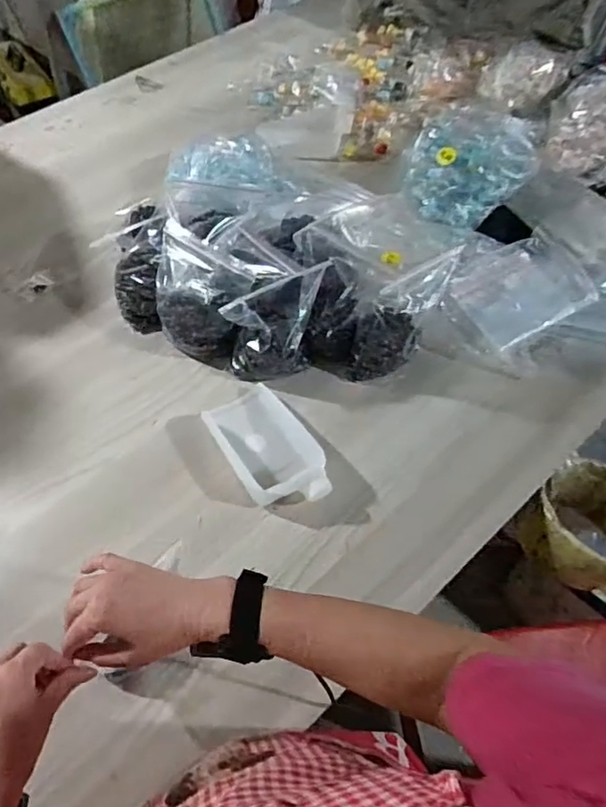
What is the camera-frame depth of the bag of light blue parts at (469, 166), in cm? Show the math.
Edge pixels: (420, 215), (516, 119)
Real size across the line of sight ≈ 23.1 cm
Size in the image = sqrt((516 - 420)^2 + (215 - 119)^2) = 136 px
Focal length ≈ 580 px
Distance from the camera = focal length * real size / size in the image = 580 * 23.1 / 136 = 98.5 cm
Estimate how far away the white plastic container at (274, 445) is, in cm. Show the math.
Edge pixels: (249, 391), (316, 501)
Real size across the line of sight ≈ 17.5 cm
Size in the image = sqrt((316 - 249)^2 + (501 - 391)^2) = 129 px
Distance from the camera = focal length * real size / size in the image = 580 * 17.5 / 129 = 78.7 cm
